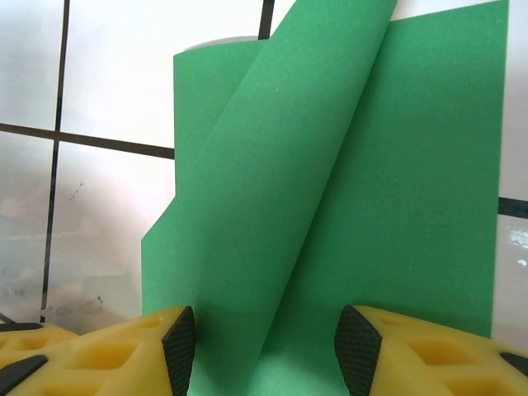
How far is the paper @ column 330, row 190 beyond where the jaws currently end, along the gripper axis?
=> 0.5 in
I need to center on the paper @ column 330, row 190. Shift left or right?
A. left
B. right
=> B
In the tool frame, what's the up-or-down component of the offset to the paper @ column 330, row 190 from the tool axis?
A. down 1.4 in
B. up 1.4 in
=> B
